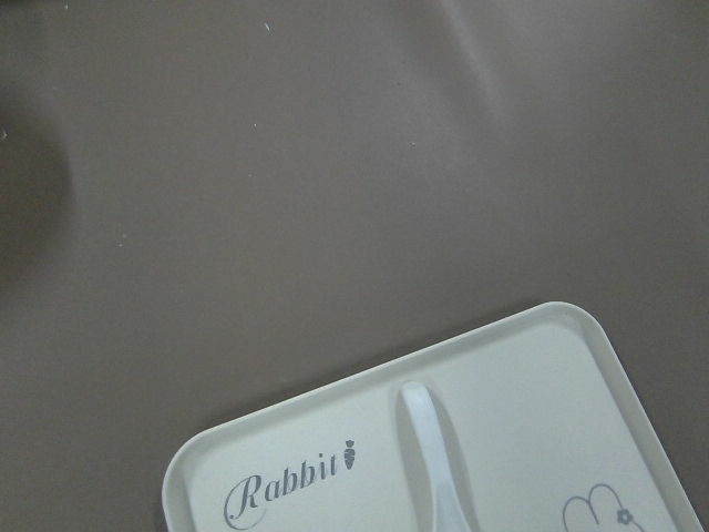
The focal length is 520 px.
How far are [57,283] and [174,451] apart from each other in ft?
0.455

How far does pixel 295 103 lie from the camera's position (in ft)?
1.342

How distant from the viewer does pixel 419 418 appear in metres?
0.341

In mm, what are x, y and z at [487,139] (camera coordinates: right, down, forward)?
(107, -105, 417)

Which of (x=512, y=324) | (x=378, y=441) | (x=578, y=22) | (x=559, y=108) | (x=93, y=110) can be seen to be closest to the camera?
(x=378, y=441)

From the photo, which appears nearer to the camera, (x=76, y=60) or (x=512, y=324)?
(x=512, y=324)

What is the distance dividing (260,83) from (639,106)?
1.056 ft

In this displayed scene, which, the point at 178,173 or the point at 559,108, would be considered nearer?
the point at 178,173

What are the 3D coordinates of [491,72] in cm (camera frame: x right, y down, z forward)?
(11.6, -16.7, 43.8)

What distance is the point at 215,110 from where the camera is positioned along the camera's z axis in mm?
400

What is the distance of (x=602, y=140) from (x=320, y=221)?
246 millimetres

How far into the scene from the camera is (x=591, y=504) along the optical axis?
0.334m

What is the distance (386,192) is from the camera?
0.392 m

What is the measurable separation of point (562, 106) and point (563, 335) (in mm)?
197

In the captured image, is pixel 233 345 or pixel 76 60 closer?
pixel 233 345

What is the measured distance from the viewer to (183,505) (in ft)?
1.012

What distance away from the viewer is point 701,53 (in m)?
0.470

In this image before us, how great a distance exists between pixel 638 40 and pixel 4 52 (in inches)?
21.11

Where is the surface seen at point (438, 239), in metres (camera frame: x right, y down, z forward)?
(0.062, -0.022, 0.384)

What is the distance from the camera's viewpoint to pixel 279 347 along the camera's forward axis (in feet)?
1.141

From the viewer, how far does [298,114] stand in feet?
1.332

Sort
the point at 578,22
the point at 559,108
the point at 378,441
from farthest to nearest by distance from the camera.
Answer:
the point at 578,22 > the point at 559,108 > the point at 378,441

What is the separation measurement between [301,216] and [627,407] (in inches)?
10.45
